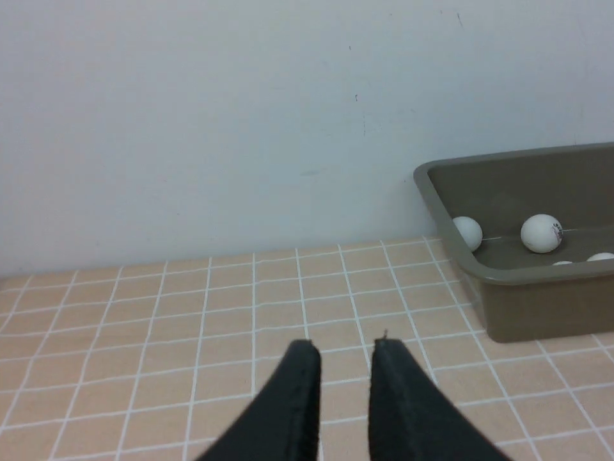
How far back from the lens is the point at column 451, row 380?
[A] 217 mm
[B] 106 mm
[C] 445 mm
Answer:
[C]
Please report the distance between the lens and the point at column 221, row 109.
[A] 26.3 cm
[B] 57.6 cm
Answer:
[B]
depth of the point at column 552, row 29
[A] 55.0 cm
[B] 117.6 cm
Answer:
[A]
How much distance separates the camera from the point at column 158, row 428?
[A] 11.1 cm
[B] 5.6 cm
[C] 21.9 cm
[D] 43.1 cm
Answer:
[D]
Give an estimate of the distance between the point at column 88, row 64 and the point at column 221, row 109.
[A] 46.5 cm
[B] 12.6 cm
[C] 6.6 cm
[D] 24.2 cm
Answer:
[B]
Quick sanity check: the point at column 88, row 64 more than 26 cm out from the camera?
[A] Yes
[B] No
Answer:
[A]
